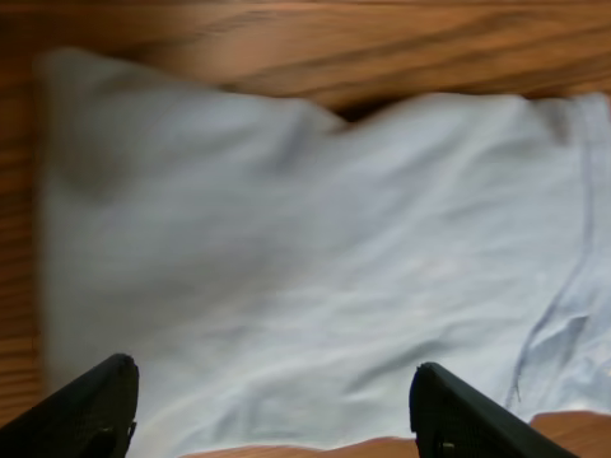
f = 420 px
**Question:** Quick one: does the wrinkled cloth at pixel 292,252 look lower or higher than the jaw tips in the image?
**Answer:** higher

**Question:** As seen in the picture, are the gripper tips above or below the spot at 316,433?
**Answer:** above

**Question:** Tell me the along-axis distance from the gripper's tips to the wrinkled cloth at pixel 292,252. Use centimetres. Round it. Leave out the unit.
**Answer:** 6

